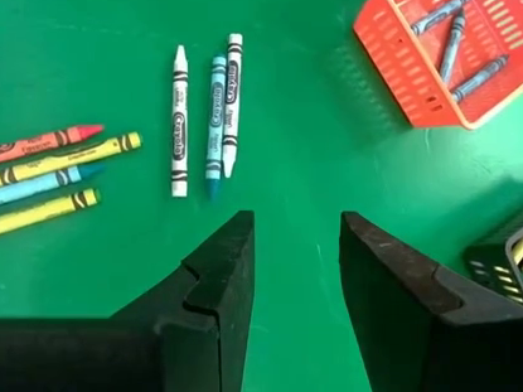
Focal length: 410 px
Operator: Is the strip of image to the left of the orange basket @ x=475, y=28 narrower than the strip to its right?
Robot: no
Operator: A person stands in front of the camera, facing it. Which of their hands, right or left, is nearer to the orange basket @ x=475, y=28?
Robot: left
